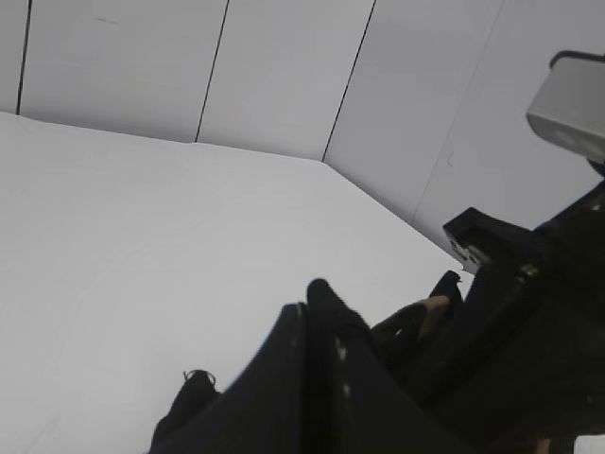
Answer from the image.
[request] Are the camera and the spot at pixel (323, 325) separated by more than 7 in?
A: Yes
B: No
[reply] B
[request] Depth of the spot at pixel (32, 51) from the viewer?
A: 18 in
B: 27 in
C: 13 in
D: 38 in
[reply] B
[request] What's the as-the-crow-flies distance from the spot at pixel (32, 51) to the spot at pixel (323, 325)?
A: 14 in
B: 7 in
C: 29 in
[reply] C
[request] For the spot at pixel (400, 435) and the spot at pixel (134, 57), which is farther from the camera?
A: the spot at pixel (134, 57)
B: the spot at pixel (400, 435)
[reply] A
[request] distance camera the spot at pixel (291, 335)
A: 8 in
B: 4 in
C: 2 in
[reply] B
